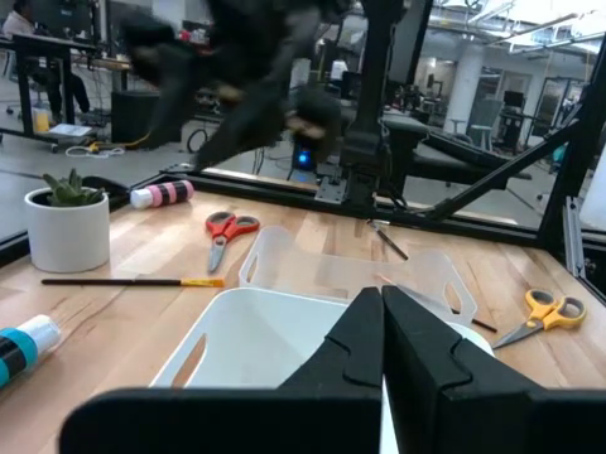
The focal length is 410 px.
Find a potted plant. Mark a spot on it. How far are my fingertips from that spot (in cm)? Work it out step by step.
Where the fingertips would meet: at (382, 303), depth ≈ 11.0 cm
Potted plant: at (67, 207), depth ≈ 40.8 cm
Ahead = object depth - fingertip depth = 40.8 - 11.0 = 29.8 cm
Right of the fingertips ≈ -28.9 cm
Down from the fingertips ≈ -4.4 cm
Straight-line distance = sqrt(ahead^2 + right^2 + down^2) = sqrt(29.8^2 + (-28.9)^2 + (-4.4)^2) = 41.7 cm
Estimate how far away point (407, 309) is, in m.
0.090
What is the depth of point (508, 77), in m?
4.027
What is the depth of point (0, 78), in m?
4.491
